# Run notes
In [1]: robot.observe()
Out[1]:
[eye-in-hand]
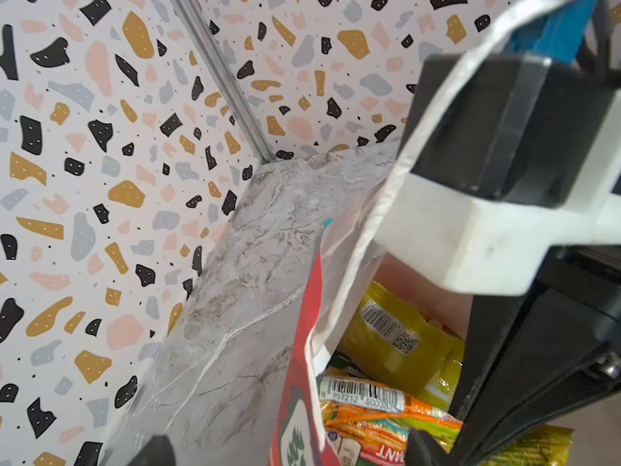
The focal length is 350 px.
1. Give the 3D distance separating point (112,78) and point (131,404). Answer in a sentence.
I get 47.1 cm.
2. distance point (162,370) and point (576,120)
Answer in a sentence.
I'd say 57.9 cm.
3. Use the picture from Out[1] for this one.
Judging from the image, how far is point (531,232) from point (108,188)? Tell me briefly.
Somewhere around 57.4 cm.
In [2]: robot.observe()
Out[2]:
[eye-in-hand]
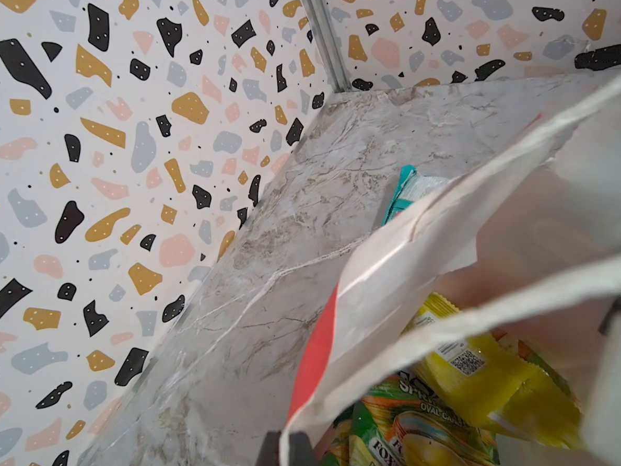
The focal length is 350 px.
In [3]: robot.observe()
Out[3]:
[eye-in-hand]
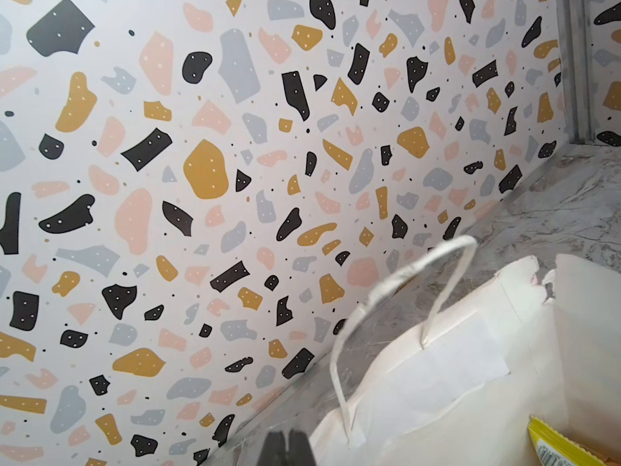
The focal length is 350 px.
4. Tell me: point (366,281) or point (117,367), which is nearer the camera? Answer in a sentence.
That's point (117,367).
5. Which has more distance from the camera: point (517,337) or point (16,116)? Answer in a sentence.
It's point (16,116).
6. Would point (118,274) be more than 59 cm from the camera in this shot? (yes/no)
No.
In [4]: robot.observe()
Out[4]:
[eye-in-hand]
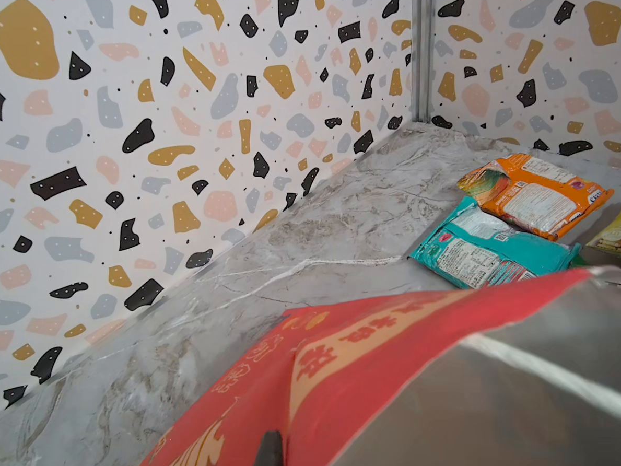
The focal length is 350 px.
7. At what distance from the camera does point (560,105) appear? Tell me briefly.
60.5 cm from the camera.
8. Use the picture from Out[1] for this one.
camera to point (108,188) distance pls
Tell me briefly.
Depth: 52.3 cm.
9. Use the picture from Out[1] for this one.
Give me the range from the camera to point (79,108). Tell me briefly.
Around 48.9 cm.
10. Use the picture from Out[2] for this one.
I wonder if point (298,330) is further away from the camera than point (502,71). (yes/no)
No.
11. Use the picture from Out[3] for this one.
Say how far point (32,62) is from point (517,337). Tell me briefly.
45.0 cm
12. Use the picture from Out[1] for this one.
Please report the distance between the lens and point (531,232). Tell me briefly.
Looks like 7.8 cm.
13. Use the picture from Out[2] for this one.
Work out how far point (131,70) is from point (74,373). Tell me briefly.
Somewhere around 38.2 cm.
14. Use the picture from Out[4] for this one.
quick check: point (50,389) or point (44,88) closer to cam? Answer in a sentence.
Point (44,88) is nearer the lens.
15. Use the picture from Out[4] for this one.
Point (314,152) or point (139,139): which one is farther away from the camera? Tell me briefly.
Point (314,152), I'd say.
